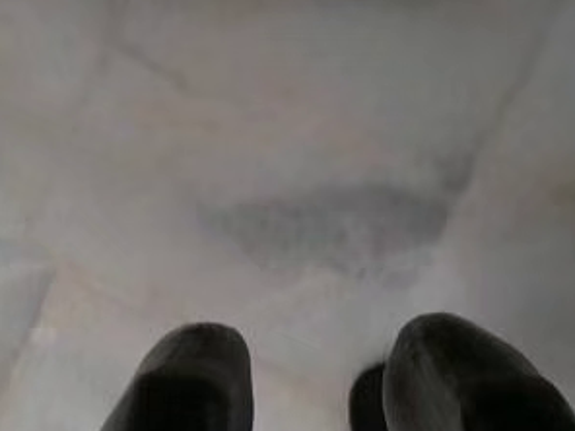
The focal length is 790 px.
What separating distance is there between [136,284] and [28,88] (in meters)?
0.201

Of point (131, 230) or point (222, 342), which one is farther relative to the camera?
point (131, 230)

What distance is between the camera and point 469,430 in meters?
0.069

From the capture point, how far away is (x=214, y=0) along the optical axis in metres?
0.701

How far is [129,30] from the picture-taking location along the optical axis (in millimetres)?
706

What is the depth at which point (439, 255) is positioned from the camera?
65.6cm

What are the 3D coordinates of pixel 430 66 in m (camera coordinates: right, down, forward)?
(0.118, -0.121, 0.677)

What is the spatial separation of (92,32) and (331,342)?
34.1cm

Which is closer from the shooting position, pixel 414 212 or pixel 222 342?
pixel 222 342

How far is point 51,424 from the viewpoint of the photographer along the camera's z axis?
0.669 metres

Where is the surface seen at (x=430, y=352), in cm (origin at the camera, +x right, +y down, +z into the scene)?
(1.5, 1.5, 8.4)

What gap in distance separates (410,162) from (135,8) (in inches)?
10.77

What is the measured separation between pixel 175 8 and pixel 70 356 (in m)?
0.314

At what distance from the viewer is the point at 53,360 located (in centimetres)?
67.6

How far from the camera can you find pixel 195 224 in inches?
26.73

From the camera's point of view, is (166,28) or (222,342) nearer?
(222,342)

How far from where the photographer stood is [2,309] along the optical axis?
0.686 meters
